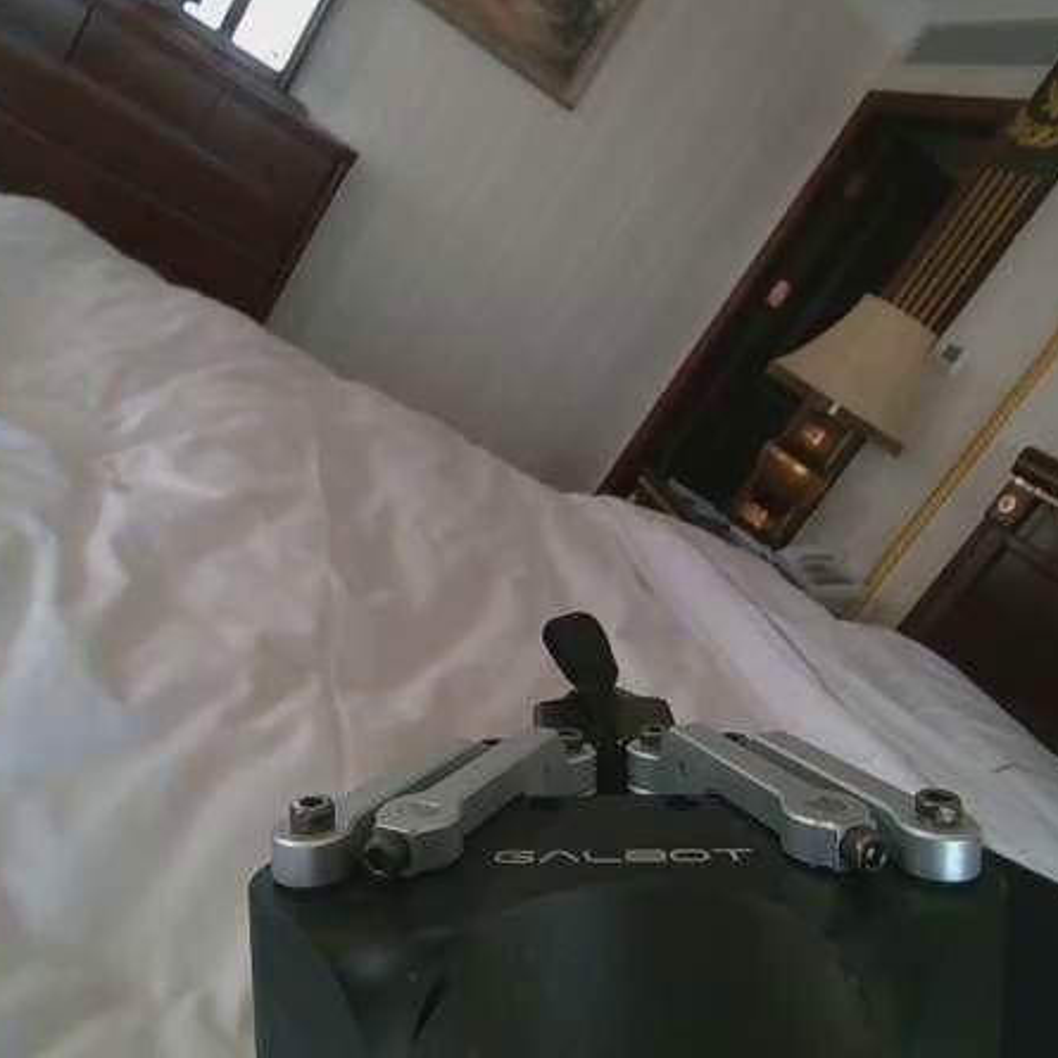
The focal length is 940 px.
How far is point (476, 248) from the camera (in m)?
3.404
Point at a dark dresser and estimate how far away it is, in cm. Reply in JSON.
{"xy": [24, 72], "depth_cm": 241.3}
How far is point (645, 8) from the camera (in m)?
3.210
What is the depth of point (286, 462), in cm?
97.6
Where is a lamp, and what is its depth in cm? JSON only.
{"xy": [859, 374], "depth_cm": 243.7}
